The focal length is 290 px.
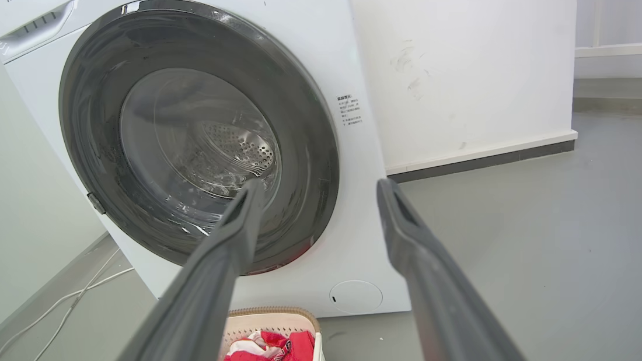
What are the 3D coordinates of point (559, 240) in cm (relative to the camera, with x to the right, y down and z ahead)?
(59.9, 15.2, 72.4)

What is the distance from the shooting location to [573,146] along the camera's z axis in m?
1.016

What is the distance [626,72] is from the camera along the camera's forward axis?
119.3 centimetres

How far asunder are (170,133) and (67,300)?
41.62 inches

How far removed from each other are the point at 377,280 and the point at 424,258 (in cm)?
56.4

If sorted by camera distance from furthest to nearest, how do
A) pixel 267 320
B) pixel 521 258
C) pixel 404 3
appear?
1. pixel 404 3
2. pixel 521 258
3. pixel 267 320

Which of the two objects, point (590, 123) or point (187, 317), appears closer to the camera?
point (187, 317)

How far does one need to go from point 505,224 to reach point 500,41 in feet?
1.845

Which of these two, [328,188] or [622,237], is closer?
[328,188]

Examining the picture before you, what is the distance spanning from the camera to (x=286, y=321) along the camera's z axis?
59.3 cm

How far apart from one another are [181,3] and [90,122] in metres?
0.271

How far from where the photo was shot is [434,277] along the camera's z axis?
74 millimetres

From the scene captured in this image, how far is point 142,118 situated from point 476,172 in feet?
3.485

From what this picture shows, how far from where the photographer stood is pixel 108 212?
54.6 centimetres

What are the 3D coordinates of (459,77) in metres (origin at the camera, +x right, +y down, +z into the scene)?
(0.455, -0.342, 0.945)

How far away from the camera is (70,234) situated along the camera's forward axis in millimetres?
1189

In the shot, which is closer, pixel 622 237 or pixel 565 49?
pixel 622 237

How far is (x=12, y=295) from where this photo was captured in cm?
97.0

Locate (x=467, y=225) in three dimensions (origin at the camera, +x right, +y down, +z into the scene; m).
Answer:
(0.430, 0.134, 0.858)

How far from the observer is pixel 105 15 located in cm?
37.1

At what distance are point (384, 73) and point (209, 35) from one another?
717 mm

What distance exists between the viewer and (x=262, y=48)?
357mm

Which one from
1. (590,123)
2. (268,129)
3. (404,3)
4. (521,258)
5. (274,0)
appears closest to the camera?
(274,0)
